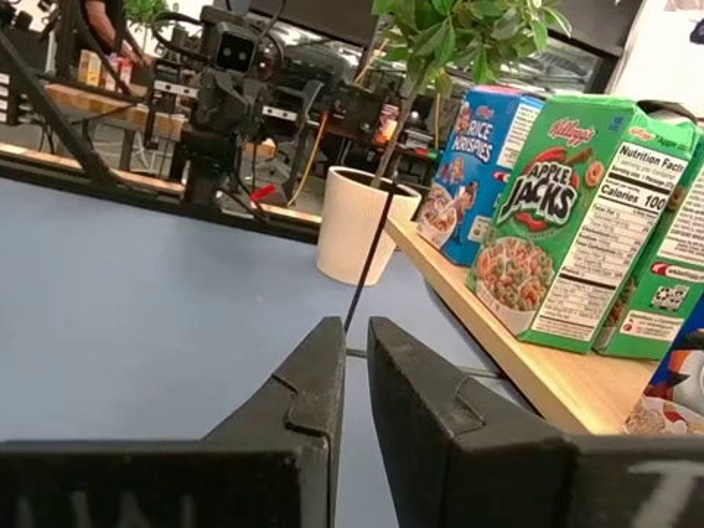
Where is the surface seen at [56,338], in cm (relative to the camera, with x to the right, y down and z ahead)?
(-23.5, 5.9, 36.6)

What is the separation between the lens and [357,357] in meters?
0.49

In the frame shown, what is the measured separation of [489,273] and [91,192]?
24.20 inches

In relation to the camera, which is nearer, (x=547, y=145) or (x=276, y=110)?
(x=547, y=145)

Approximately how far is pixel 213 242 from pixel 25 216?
228 millimetres

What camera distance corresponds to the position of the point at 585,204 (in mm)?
225

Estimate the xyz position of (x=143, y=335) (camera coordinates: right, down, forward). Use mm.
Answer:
(-182, 62, 407)

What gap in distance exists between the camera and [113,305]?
434mm

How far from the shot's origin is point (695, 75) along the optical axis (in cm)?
467.3

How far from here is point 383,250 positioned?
26.04 inches

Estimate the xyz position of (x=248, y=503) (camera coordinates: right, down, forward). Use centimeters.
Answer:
(-0.8, 1.8, 3.6)

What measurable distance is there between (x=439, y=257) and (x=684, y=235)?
5.92 inches

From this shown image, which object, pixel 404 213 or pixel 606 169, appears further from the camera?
pixel 404 213

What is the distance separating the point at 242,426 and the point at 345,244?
1.924 feet

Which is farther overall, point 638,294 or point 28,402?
point 28,402

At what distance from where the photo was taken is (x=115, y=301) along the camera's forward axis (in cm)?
44.0

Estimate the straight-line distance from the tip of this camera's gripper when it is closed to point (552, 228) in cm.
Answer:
16.6

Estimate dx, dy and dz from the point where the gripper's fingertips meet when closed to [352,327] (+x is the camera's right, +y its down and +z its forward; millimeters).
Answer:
(-4, 52, 433)

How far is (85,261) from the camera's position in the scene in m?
0.49

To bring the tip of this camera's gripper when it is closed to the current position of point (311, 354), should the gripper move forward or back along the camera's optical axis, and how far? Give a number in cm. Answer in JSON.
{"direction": "back", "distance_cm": 2.4}

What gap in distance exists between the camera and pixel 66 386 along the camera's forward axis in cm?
32.1

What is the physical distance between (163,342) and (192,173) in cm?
37.6

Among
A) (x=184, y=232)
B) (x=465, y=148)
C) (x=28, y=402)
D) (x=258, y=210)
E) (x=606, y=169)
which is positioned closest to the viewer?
(x=606, y=169)

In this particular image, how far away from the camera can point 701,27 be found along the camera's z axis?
4.74 metres

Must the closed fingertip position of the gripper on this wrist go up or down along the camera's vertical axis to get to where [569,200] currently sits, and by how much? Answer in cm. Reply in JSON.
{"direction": "up", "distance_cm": 4.9}

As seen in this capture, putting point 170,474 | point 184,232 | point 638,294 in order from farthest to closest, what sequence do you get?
1. point 184,232
2. point 638,294
3. point 170,474

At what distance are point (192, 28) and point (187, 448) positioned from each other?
69.5 cm
